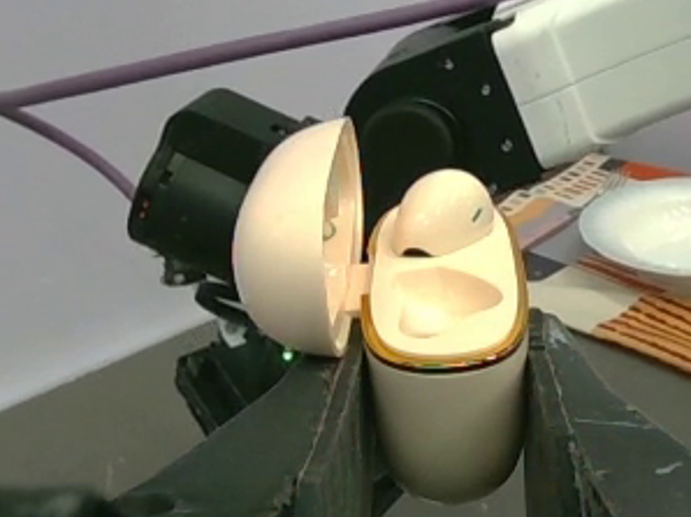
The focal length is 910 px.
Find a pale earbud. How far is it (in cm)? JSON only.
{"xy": [446, 212], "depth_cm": 13.6}
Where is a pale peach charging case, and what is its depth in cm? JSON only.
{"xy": [441, 316], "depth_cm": 12.0}
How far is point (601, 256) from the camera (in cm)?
80.5
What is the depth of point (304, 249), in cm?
11.1
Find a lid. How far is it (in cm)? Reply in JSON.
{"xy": [297, 235], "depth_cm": 11.2}
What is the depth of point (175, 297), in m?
0.77
